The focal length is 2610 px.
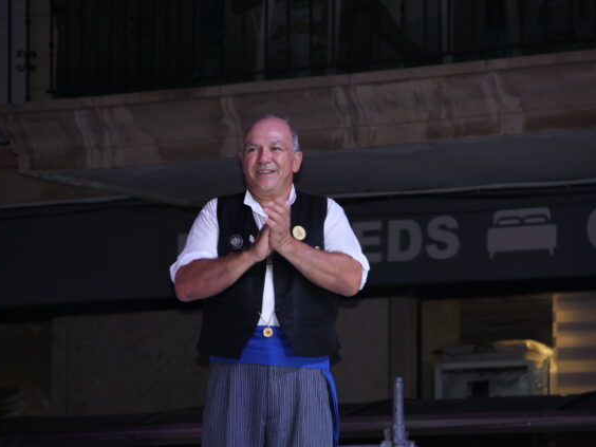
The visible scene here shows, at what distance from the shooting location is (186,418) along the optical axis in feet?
53.0

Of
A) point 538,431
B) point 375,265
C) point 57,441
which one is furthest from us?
point 375,265

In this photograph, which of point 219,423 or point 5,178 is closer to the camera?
point 219,423

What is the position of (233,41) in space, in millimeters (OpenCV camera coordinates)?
(-487, -1361, 19537)

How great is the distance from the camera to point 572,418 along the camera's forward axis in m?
13.6

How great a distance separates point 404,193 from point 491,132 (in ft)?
8.88

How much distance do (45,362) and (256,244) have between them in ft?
46.2

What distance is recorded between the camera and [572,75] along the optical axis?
16267 mm

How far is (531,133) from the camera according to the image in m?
16.6

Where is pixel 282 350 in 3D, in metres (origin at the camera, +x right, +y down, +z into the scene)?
(-0.05, 0.44, 9.07)

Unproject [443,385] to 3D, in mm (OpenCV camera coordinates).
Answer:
(1092, 1216, 19622)

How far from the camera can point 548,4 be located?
17.9m

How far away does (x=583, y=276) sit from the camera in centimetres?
1854

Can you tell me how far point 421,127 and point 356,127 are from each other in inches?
21.6

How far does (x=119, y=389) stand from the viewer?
68.3 ft

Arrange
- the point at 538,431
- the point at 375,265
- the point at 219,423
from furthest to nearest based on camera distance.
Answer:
the point at 375,265
the point at 538,431
the point at 219,423

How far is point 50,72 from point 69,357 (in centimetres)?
233

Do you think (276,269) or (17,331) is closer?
(276,269)

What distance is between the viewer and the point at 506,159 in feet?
58.4

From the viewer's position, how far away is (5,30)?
853 inches

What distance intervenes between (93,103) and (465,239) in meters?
2.87

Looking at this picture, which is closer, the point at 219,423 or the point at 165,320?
the point at 219,423

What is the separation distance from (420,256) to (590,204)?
1.45m
